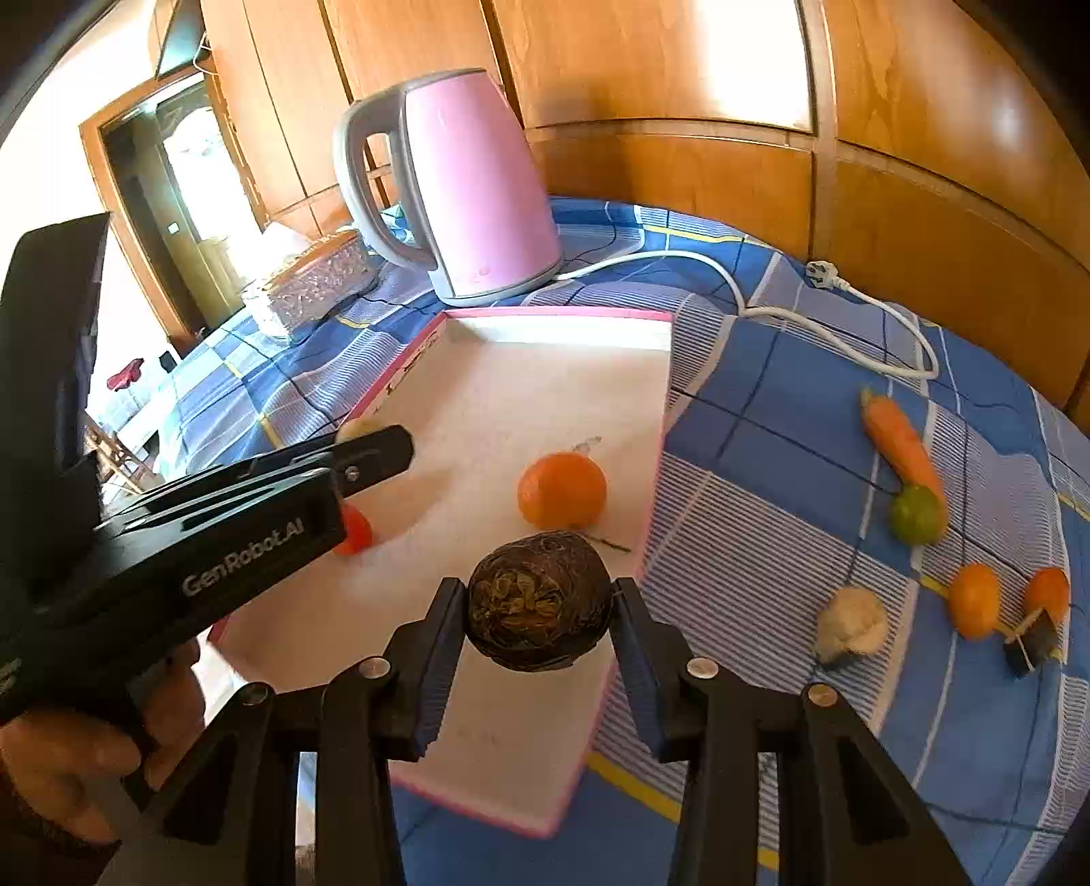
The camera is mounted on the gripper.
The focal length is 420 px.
(1) From the small red fruit located at [356, 532] to the orange located at [563, 489]: what is the 3D move in camera-relative left/right, up/down and forward/back?
[A] left: 4.2 inches; up: 0.9 inches; back: 1.1 inches
[B] left: 4.2 inches; down: 0.9 inches; back: 1.1 inches
[C] right: 4.2 inches; down: 0.9 inches; back: 1.1 inches
[D] right: 4.2 inches; up: 0.9 inches; back: 1.1 inches
Solution: D
(2) Does the dark brown round fruit located at [539, 600] measure under 3 inches across?
[A] No
[B] Yes
Solution: B
(3) I need the dark brown round fruit located at [539, 600] at the small red fruit located at [356, 532]. Do I move it left or right in the picture?
[A] left
[B] right
Solution: A
(4) Seen from the camera, does the dark brown round fruit located at [539, 600] have to move closer or farther to get over to the orange located at [563, 489]?
[A] farther
[B] closer
Solution: A
